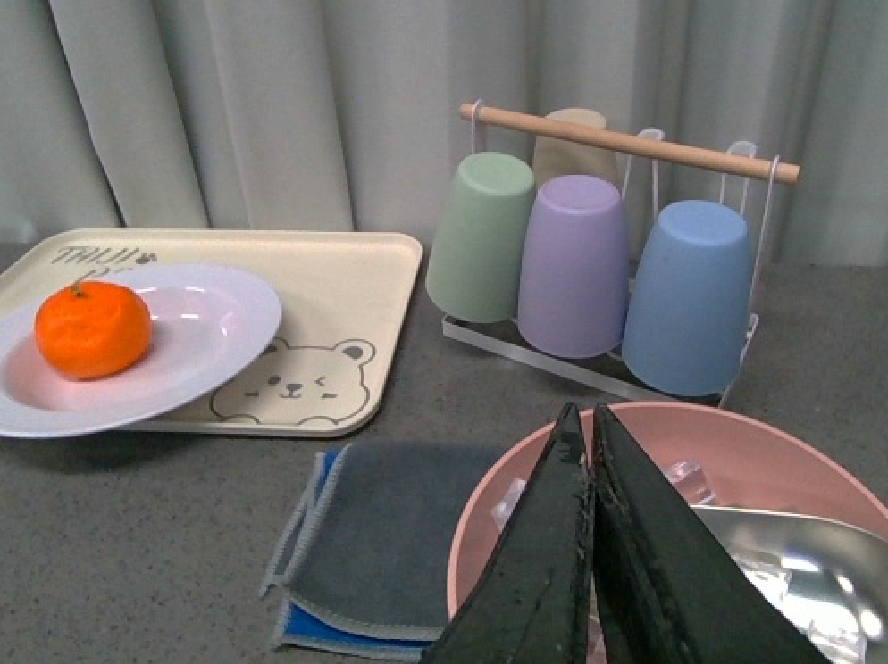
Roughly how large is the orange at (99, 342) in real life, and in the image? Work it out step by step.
Real size ≈ 7.3 cm
Edges: (71, 287), (115, 374)
Size in the image = √((115 − 71)² + (374 − 287)²) = 97 px
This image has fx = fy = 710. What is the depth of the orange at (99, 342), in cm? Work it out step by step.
Depth = focal length × real size ÷ size in the image = 710 × 7.3 ÷ 97 = 53.4 cm
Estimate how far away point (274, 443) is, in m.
0.49
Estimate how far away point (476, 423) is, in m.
0.50
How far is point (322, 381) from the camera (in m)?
0.54
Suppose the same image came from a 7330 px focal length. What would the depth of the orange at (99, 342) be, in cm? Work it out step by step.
Depth = focal length × real size ÷ size in the image = 7330 × 7.3 ÷ 97 = 551.6 cm
